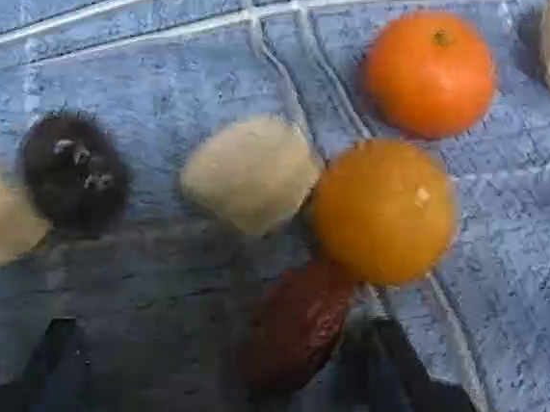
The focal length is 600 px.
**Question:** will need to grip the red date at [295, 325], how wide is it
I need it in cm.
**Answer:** Approximately 1.8cm.

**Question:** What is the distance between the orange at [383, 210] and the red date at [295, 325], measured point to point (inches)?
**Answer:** Approximately 1.2in.

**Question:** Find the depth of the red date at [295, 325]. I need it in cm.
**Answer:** Approximately 11.3cm.

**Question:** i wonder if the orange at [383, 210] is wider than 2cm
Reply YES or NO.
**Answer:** YES.

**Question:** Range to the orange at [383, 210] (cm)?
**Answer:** Approximately 11.8cm.

